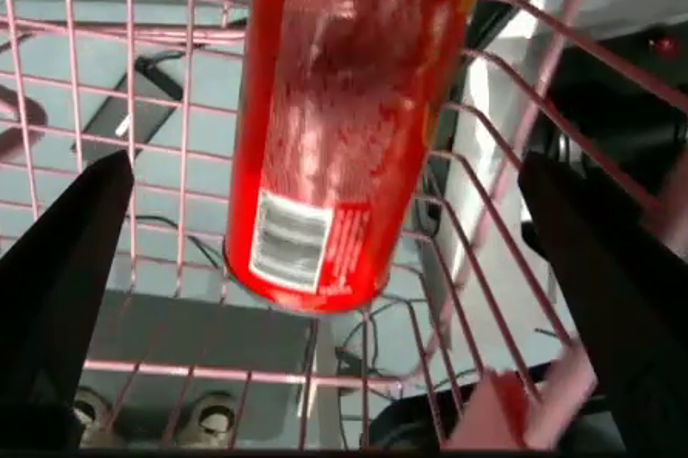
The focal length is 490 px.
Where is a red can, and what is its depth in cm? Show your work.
Location: (337, 104)
Edges: (243, 92), (438, 111)
Size in pixels = sqrt((438 - 243)^2 + (111 - 92)^2) = 196 px
Real size ≈ 5.7 cm
Distance from the camera = focal length * real size / size in pixels = 490 * 5.7 / 196 = 14.2 cm
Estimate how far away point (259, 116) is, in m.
0.143
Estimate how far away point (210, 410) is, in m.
1.166
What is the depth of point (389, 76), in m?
0.127
